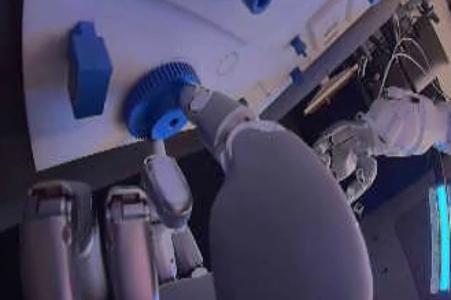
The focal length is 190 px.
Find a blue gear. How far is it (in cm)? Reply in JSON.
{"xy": [151, 110], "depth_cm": 12.1}
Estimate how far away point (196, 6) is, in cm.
7.2
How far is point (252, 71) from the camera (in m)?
0.197
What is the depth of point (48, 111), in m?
0.076
